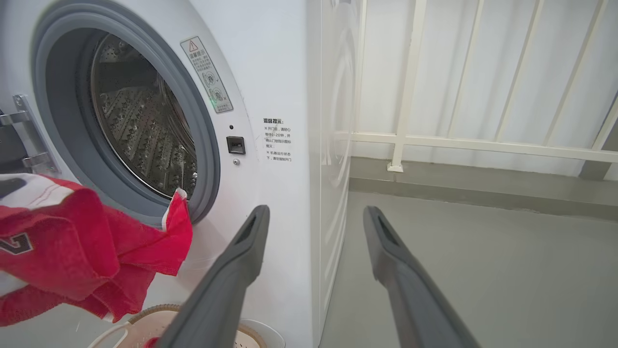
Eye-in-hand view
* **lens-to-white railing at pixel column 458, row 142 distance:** 107 centimetres.
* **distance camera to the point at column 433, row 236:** 86 centimetres.
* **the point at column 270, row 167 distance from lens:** 27 centimetres.
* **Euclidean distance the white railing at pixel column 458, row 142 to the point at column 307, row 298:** 106 centimetres.
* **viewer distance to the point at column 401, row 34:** 101 centimetres.
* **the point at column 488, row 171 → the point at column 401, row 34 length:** 77 centimetres.
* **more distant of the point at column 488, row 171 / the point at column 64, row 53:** The point at column 488, row 171.
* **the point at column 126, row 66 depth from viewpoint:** 53 centimetres.
